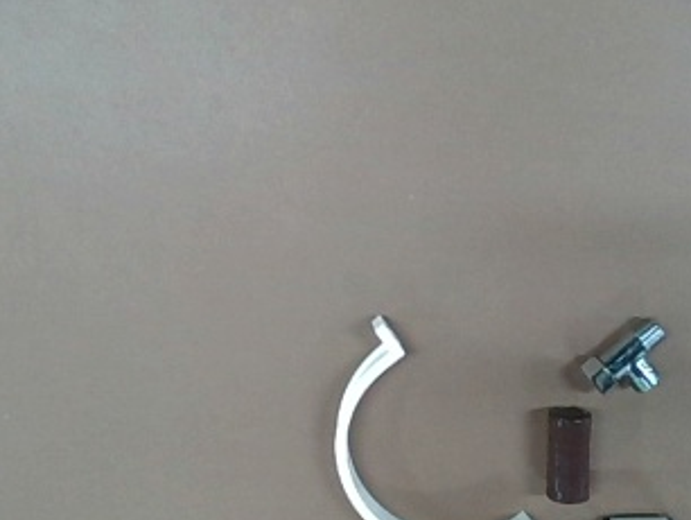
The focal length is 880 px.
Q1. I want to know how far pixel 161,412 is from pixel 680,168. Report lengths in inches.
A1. 15.3 inches

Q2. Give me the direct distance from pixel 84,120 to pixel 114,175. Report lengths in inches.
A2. 1.5 inches

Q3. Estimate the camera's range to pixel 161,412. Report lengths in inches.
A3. 23.9 inches

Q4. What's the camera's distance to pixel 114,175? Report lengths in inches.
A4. 23.0 inches

